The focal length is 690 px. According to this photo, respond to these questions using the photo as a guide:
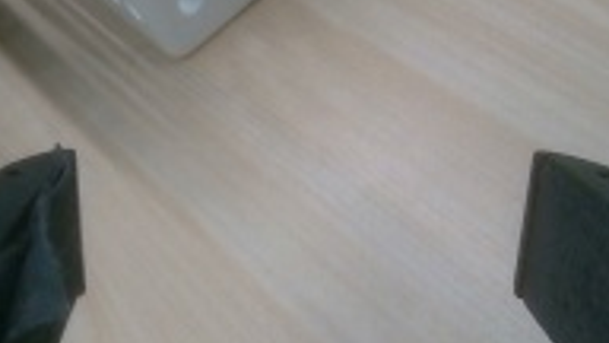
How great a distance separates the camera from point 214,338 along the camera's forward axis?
184mm

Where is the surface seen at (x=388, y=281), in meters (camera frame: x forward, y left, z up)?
(0.183, -0.021, -0.028)

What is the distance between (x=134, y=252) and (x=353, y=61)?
9.1 cm

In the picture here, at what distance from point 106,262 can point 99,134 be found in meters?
0.049

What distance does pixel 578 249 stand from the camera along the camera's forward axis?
0.300 ft

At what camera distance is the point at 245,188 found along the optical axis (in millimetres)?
207

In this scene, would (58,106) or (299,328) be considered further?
(58,106)

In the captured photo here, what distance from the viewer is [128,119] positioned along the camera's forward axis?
0.230 metres

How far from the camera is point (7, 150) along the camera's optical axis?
235 mm

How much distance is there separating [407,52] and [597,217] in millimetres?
139

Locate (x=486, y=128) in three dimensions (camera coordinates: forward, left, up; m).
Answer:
(0.200, -0.051, 0.012)

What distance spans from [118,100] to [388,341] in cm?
12.5

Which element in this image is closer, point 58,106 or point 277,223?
point 277,223

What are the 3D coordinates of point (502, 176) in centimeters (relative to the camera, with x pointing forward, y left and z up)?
(19.1, -5.3, -0.1)

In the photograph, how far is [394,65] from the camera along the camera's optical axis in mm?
218

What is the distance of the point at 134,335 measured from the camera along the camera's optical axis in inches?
7.46

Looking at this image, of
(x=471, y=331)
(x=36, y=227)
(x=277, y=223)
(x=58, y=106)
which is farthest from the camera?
(x=58, y=106)

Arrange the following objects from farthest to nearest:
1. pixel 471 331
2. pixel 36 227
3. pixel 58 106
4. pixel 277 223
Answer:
pixel 58 106
pixel 277 223
pixel 471 331
pixel 36 227

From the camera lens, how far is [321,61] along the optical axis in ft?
0.738

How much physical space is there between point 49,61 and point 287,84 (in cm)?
9.7

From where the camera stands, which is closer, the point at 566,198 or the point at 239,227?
the point at 566,198

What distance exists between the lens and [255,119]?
0.718 feet

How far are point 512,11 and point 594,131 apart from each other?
0.161ft
